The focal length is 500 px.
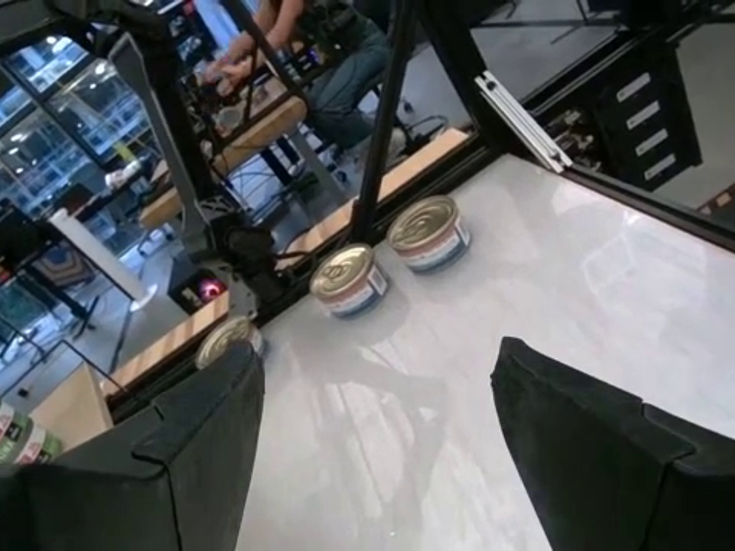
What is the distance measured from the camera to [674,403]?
31.5cm

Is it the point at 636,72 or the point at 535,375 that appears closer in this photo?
the point at 535,375

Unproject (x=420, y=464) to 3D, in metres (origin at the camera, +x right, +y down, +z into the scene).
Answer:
(0.039, 0.143, 0.377)

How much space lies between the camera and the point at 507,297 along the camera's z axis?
0.460 m

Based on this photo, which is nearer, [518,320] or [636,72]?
[518,320]

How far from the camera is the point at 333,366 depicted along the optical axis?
20.61 inches

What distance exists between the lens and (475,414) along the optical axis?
38.4cm

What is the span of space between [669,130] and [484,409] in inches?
20.67

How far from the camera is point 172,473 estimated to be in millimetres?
58

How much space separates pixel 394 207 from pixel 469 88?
17.6cm

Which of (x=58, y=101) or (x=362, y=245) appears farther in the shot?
(x=58, y=101)

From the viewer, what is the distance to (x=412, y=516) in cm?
34.9

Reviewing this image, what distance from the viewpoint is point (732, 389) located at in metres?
0.304

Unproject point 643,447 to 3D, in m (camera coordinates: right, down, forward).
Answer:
(0.034, 0.022, 0.064)

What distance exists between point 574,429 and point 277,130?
192.1 cm

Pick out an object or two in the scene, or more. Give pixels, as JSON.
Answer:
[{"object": "tins", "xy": [230, 335]}]

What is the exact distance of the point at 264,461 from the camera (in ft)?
1.549

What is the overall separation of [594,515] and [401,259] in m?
0.494
